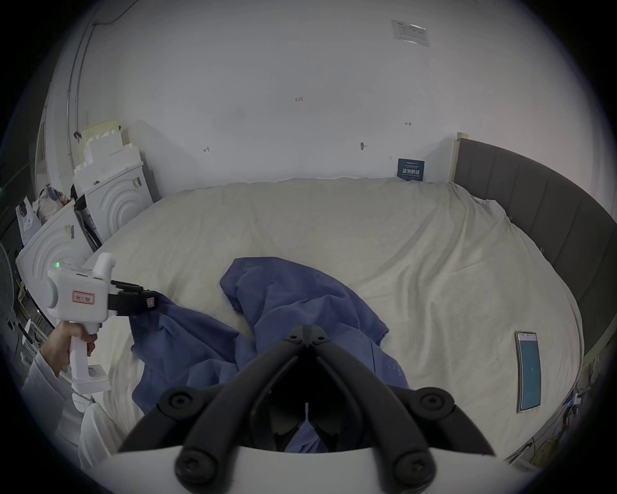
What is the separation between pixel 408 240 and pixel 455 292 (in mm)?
179

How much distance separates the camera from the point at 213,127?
89.0cm

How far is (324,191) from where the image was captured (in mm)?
749

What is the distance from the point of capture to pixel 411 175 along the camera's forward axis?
0.946m

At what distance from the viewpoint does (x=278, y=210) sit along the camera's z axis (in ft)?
2.001

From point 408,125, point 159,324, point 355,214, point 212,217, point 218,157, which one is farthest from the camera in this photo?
point 218,157

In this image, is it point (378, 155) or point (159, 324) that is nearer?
point (159, 324)

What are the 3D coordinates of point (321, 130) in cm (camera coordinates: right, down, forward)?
(7.1, -64.4, 87.3)

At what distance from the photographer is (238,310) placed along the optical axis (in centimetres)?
29.3

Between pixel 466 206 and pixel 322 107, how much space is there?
33.51 inches

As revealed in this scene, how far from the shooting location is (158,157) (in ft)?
3.303

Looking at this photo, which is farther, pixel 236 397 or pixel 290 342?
pixel 290 342

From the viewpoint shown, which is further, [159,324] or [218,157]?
[218,157]

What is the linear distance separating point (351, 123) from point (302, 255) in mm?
852

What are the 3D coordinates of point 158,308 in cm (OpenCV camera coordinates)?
(-28.9, 11.8, 26.1)

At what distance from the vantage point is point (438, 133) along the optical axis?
2.500 feet

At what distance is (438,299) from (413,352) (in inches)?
4.78

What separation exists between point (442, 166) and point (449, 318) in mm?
1068

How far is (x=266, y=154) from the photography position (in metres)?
0.979

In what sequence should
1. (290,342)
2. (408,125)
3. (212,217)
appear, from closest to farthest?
(290,342)
(212,217)
(408,125)

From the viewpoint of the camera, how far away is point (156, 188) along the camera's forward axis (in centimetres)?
116.0

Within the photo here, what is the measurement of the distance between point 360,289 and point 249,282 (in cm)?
20.0

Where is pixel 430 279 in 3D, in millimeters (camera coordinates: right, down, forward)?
(240, 63, 305)
